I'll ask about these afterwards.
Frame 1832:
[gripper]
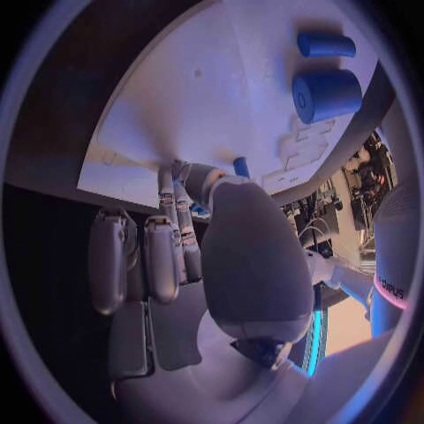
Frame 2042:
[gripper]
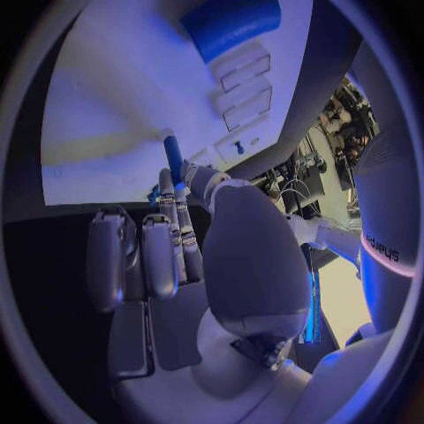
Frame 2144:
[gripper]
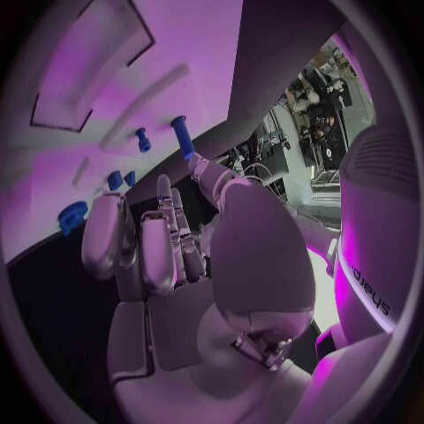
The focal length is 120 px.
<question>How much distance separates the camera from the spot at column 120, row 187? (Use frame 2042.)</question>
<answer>183 mm</answer>
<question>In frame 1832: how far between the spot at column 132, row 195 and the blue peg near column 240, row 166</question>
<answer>174 mm</answer>
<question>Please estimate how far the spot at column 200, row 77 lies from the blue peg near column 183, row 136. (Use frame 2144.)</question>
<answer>58 mm</answer>
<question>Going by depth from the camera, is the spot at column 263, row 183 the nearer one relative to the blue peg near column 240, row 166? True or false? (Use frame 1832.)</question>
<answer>False</answer>
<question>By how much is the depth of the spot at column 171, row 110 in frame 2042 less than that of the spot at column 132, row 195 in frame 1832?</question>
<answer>70 mm</answer>
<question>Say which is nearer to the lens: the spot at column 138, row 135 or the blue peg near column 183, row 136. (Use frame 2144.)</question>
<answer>The spot at column 138, row 135</answer>
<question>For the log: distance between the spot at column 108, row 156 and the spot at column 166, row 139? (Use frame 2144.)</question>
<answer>88 mm</answer>
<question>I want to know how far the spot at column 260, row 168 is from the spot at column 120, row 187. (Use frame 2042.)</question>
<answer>551 mm</answer>
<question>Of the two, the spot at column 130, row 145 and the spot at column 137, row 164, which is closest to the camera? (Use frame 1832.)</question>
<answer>The spot at column 130, row 145</answer>
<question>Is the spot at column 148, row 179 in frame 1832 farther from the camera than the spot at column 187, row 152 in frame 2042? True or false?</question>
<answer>False</answer>
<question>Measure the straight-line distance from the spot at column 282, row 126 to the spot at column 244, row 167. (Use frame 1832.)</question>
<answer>61 mm</answer>
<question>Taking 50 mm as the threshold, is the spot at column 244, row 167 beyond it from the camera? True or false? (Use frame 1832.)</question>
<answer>True</answer>
